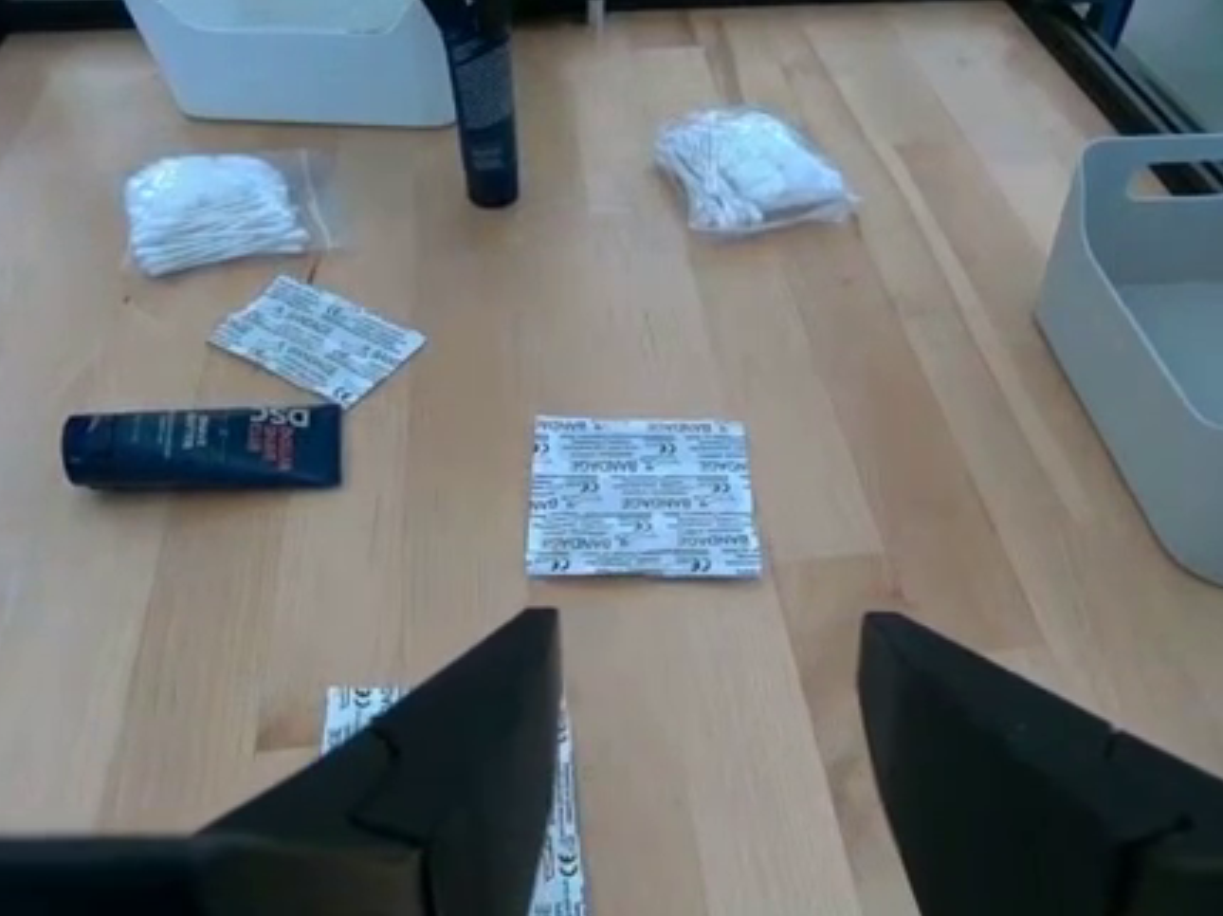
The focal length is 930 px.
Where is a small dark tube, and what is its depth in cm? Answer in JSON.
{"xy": [197, 448], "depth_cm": 36.6}
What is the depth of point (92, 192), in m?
0.51
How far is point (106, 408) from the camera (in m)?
0.40
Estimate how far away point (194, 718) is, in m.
0.31
